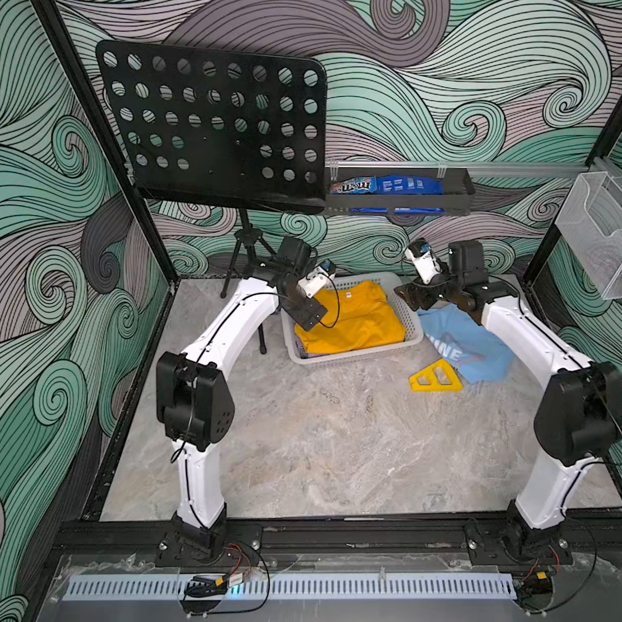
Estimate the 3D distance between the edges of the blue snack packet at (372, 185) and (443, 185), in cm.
18.6
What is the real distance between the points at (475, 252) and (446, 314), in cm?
44.2
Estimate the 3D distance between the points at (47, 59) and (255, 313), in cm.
68.5
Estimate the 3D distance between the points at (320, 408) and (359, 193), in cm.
54.6
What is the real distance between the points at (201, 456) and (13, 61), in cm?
75.7
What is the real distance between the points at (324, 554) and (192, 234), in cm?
92.5
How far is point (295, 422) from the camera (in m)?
0.92
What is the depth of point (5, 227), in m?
0.64
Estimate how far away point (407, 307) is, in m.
1.04
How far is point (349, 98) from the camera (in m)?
0.86
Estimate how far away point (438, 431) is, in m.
0.90
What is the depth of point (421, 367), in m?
1.01
